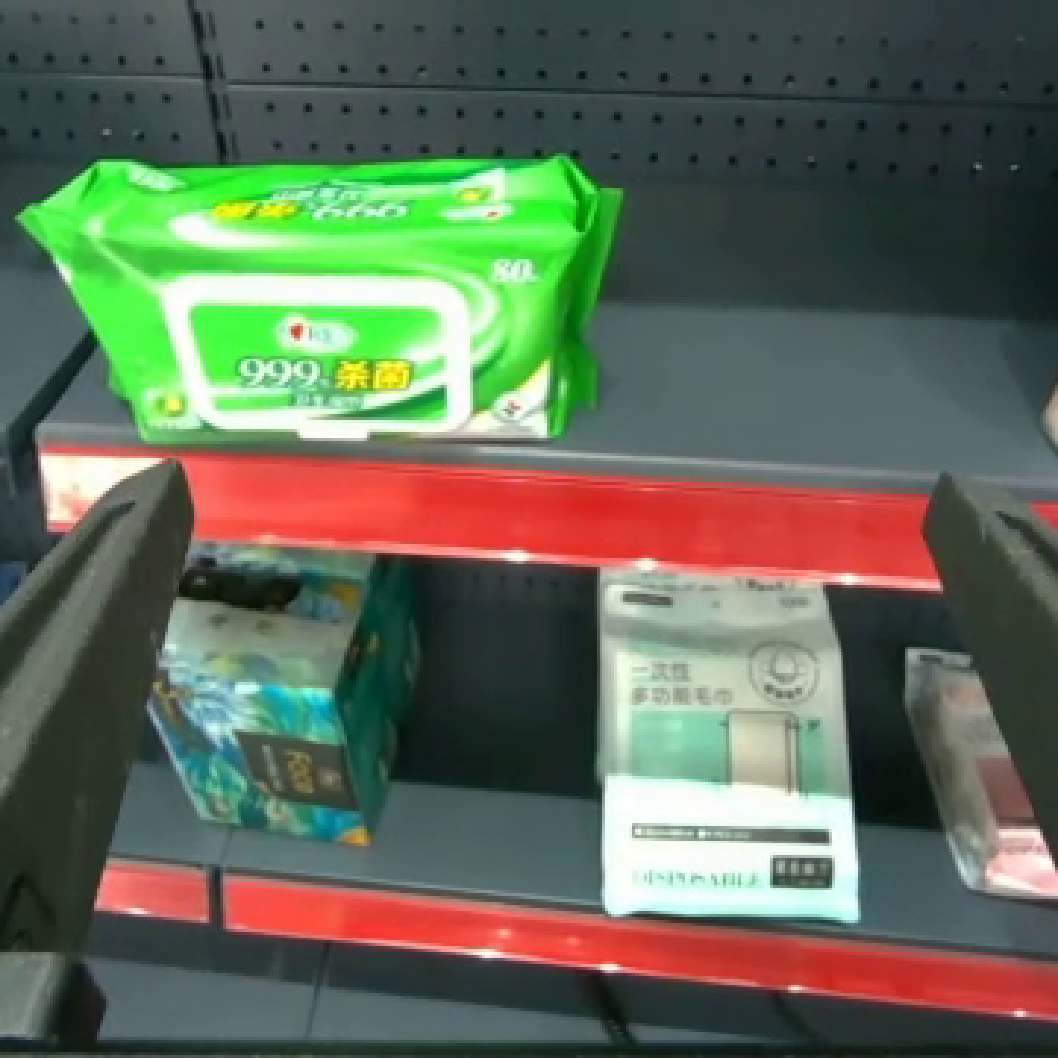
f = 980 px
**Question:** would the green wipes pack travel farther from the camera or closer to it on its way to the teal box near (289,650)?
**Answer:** farther

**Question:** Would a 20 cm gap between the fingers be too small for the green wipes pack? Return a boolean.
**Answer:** false

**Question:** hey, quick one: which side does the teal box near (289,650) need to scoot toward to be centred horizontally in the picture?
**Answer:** right

